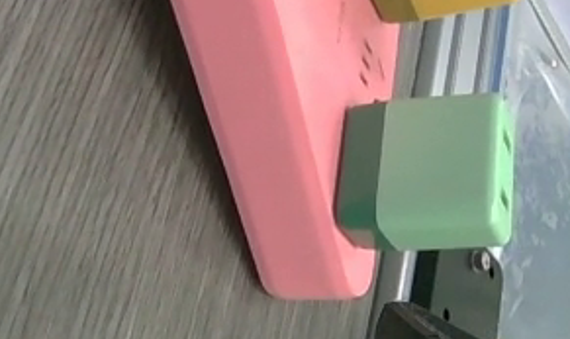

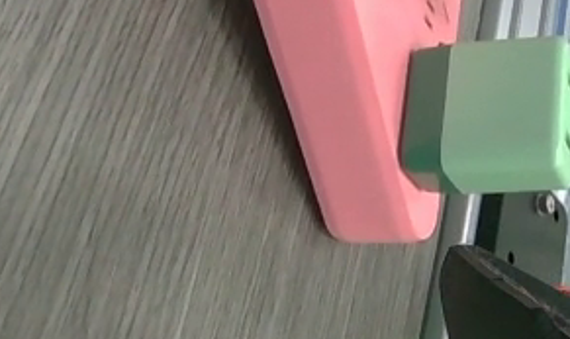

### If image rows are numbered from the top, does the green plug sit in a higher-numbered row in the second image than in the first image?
No.

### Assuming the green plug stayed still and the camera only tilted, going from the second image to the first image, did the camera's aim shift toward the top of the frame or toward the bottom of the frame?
Toward the top of the frame.

